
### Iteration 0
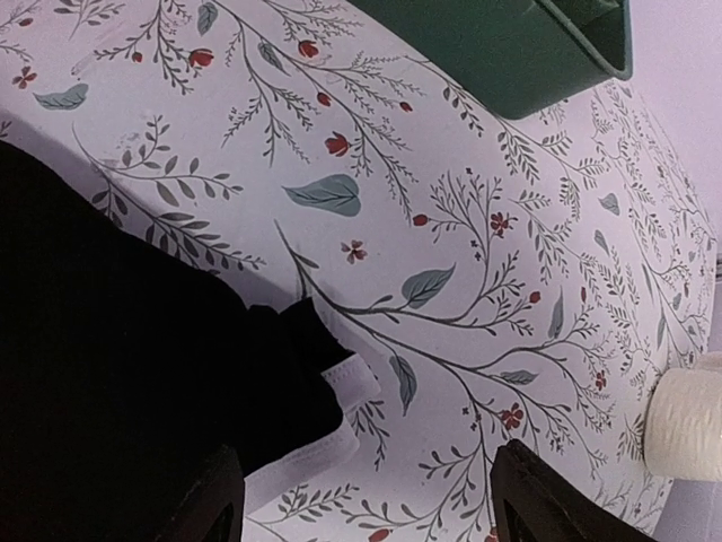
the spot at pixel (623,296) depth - 246 mm

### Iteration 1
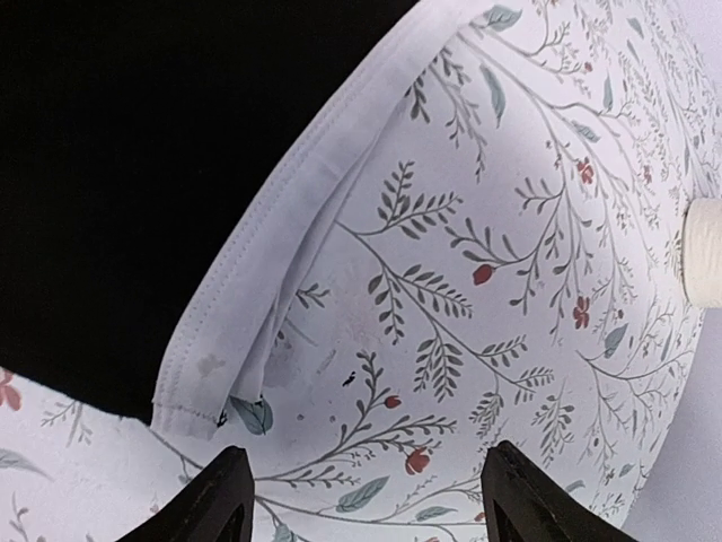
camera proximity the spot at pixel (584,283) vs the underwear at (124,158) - The underwear at (124,158)
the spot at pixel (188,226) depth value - 96 mm
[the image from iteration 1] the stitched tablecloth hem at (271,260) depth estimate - 106 mm
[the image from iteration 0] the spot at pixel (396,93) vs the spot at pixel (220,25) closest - The spot at pixel (220,25)
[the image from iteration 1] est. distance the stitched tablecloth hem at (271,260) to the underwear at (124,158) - 51 mm
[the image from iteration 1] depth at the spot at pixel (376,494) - 134 mm
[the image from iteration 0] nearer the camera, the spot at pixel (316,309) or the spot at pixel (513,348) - The spot at pixel (316,309)
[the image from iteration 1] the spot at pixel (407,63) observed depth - 118 mm
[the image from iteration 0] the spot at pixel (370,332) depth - 163 mm
